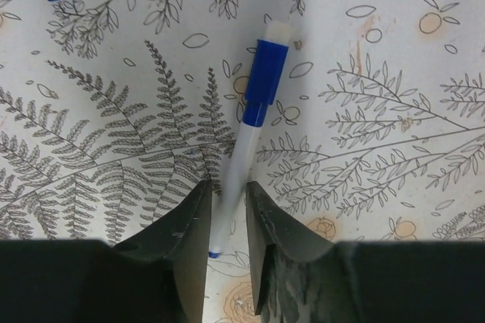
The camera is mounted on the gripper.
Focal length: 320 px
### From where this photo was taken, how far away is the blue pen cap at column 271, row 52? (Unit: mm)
It's about 127mm away.

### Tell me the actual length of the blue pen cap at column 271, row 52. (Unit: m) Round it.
close to 0.04m

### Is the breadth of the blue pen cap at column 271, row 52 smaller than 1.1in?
Yep.

